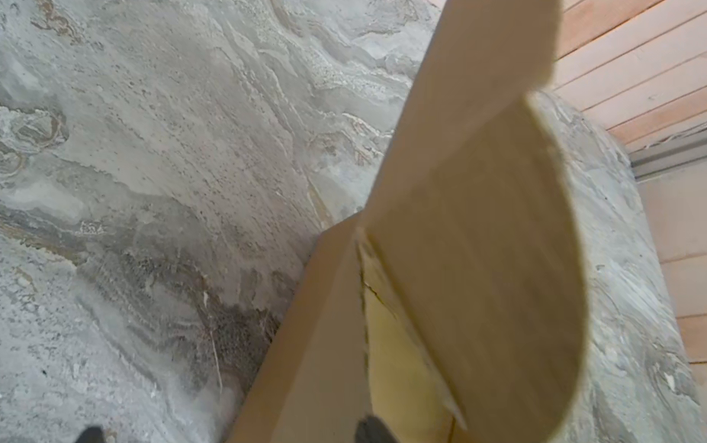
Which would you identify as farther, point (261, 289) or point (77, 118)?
point (261, 289)

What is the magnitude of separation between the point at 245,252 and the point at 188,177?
54mm

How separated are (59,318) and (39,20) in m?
0.150

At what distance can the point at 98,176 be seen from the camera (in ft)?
0.807

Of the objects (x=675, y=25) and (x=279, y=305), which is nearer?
(x=279, y=305)

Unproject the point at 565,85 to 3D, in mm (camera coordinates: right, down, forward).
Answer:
(260, -168, 720)

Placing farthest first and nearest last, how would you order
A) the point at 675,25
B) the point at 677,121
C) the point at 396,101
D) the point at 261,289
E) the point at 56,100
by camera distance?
the point at 677,121 > the point at 675,25 > the point at 396,101 > the point at 261,289 > the point at 56,100

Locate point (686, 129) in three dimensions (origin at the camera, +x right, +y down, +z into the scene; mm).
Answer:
(445, -128, 828)

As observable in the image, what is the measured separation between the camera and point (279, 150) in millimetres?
345

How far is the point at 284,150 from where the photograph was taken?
34.9 centimetres

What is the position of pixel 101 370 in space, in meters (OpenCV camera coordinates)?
(-0.117, 0.065, 0.228)

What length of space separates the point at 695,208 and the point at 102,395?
82.6cm

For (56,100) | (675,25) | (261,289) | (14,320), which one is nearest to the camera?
(14,320)

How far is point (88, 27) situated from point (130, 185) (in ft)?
0.303

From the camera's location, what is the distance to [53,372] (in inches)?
8.36

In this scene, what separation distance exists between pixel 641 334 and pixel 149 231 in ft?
1.927

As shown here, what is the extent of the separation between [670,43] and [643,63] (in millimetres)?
33

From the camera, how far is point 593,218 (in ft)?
2.229

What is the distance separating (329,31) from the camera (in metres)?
0.419

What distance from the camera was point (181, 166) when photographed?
28.5 cm

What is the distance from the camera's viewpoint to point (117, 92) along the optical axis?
0.870 feet

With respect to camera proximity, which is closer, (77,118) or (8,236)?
(8,236)

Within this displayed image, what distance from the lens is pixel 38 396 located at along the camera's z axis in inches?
8.12
